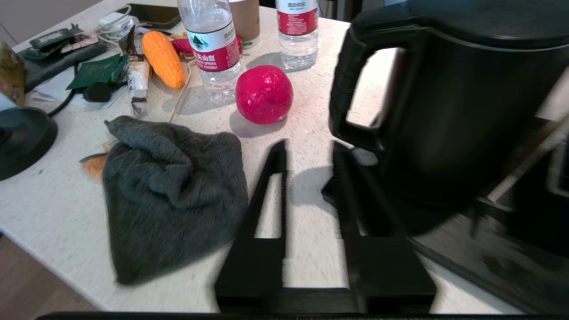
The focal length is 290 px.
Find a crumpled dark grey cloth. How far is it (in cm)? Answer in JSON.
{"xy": [173, 191], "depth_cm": 32.5}
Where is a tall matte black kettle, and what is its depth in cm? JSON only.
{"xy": [453, 102], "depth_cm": 23.2}
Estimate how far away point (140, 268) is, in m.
0.295
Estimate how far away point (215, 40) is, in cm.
36.6
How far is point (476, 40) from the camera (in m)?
0.195
